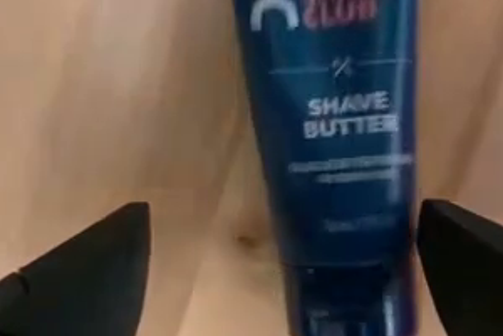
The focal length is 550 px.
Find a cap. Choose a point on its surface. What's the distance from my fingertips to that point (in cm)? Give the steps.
Where the fingertips would meet: pixel (300, 235), depth ~ 10.9 cm
Cap: pixel (351, 303), depth ~ 10.4 cm
Forward = object depth - fingertip depth = 10.4 - 10.9 = -0.5 cm
Right of the fingertips ~ 0.9 cm
Down from the fingertips ~ 1.2 cm
Straight-line distance = sqrt(forward**2 + right**2 + down**2) = sqrt((-0.5)**2 + 0.9**2 + 1.2**2) = 1.6 cm
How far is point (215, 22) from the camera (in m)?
0.12
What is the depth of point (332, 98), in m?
0.10
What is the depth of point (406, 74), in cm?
9.6
